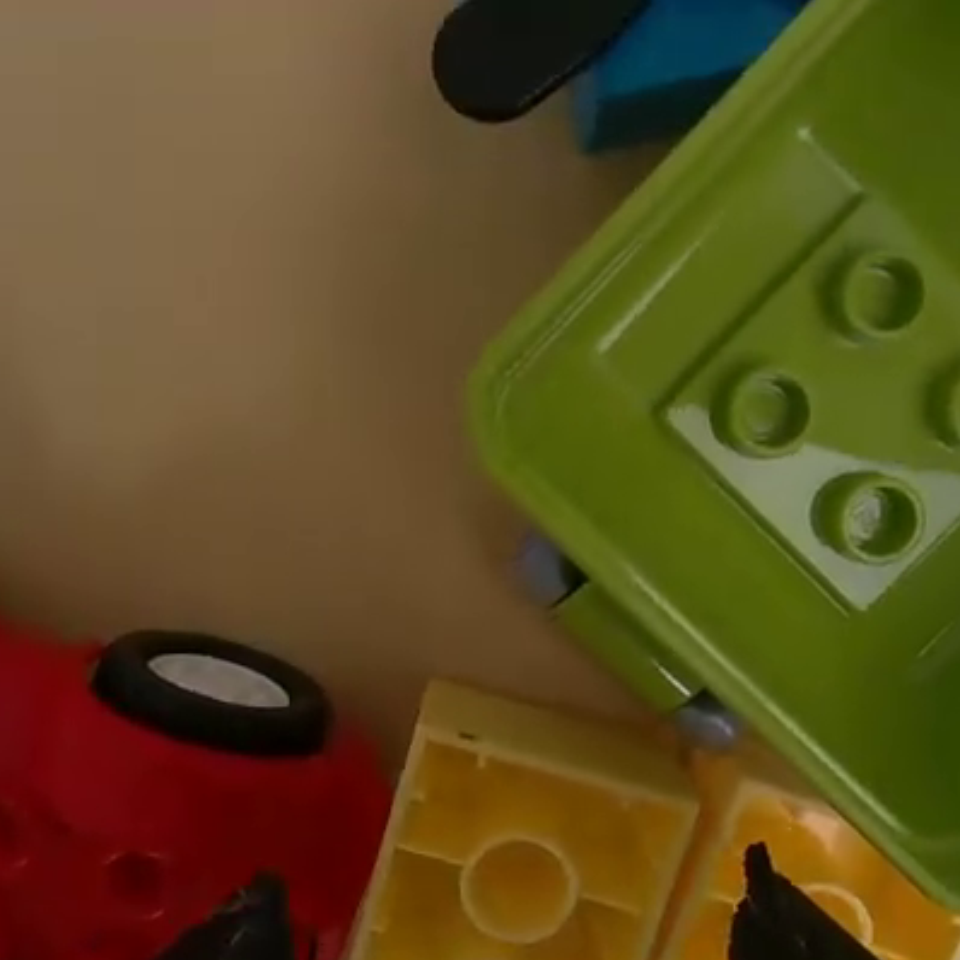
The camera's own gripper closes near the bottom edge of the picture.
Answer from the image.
Sideways and up-down adjustment to point the claw at the red car at <3, 843>, in cm?
Answer: Left by 5.5cm, up by 0.3cm.
Sideways and up-down adjustment to point the claw at the green bin at <869, 493>, in cm?
Answer: Right by 3.8cm, up by 3.8cm.
Given the gripper's current pointing direction, how far ahead of the fingertips is the red car at <3, 843>, in cm?
Answer: Roughly 0.9cm.
